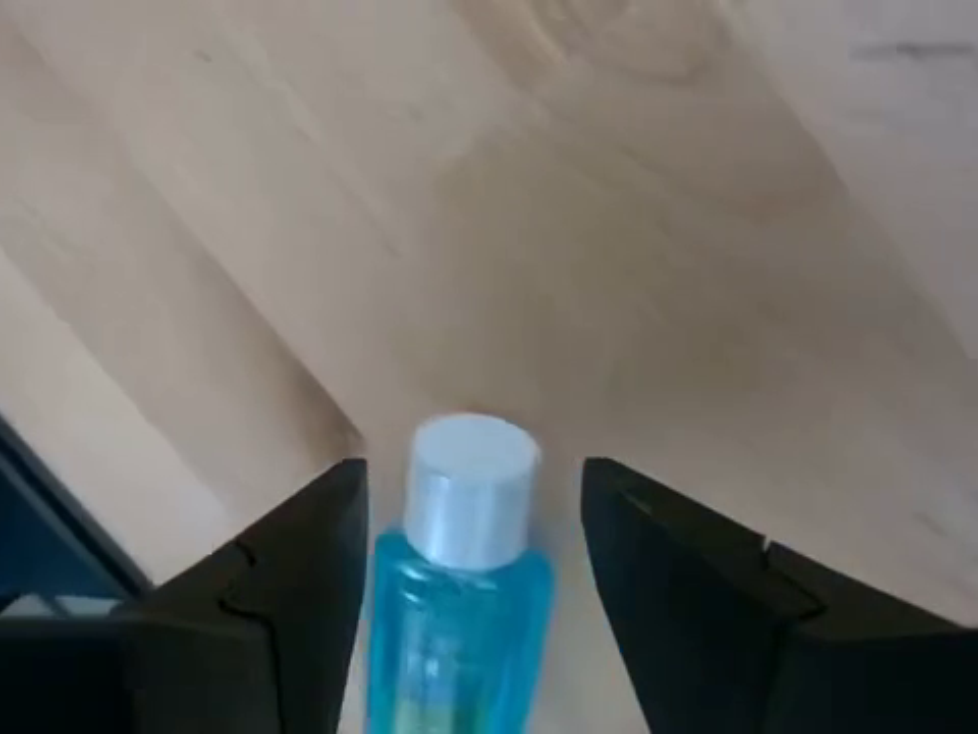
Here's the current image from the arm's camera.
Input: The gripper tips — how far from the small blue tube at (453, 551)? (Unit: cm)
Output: 1.3cm
